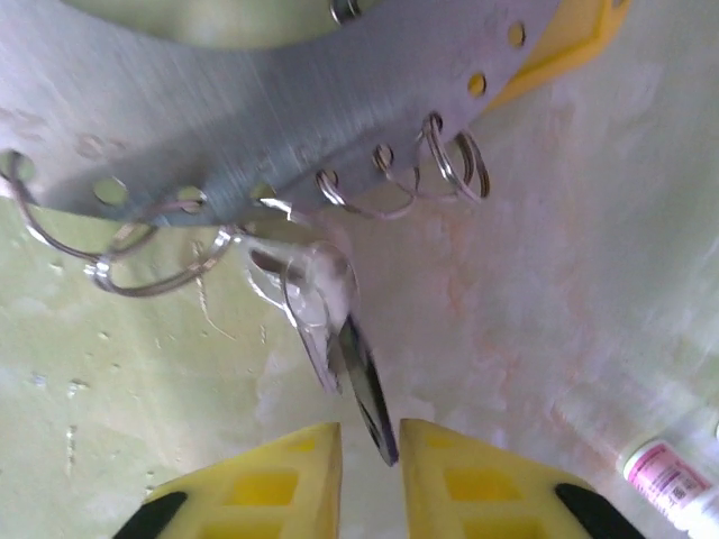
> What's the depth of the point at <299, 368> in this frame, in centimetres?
About 11.0 centimetres from the camera.
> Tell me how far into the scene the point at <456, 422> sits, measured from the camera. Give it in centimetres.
I'd estimate 14.8 centimetres.
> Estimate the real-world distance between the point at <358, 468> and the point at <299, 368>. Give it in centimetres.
It's about 5.0 centimetres.
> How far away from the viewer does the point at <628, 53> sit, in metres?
0.106 metres from the camera.
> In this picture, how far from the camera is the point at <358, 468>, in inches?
5.5 inches.
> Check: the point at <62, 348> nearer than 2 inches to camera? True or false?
false
